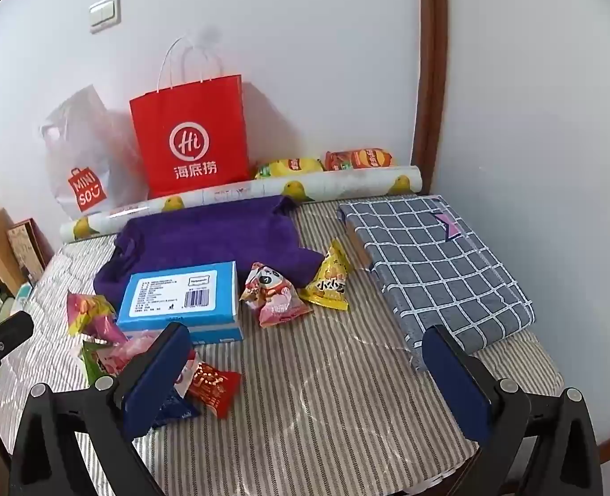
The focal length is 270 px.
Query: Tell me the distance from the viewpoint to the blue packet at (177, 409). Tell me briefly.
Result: Somewhere near 23 cm.
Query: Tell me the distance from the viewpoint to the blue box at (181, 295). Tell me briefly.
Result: Somewhere near 30 cm.
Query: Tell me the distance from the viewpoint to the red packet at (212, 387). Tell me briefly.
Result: Somewhere near 25 cm.
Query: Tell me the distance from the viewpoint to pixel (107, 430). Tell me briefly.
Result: Somewhere near 4 cm.
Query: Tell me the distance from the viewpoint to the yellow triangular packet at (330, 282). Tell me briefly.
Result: Somewhere near 35 cm.
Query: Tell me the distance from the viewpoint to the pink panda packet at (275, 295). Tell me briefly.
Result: Somewhere near 33 cm.
